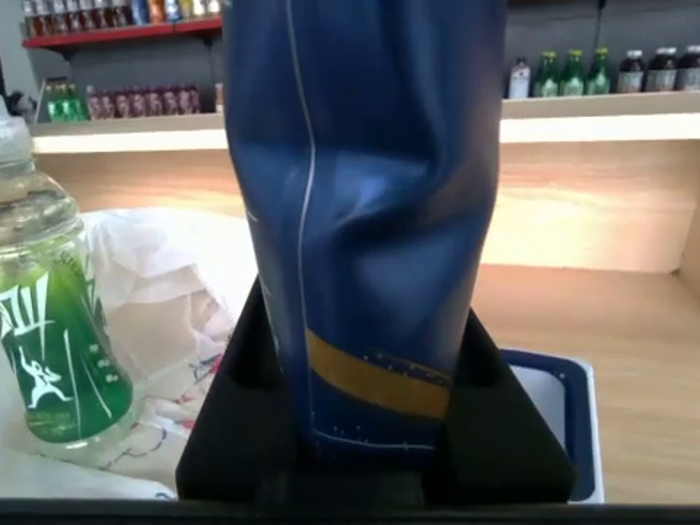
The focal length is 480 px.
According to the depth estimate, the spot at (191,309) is 0.46 metres from the camera.
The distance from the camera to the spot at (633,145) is 0.50 metres.
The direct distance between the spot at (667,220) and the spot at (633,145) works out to 0.09 metres.
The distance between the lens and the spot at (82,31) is 1.79 metres.
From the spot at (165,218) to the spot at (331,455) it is 0.40 metres.
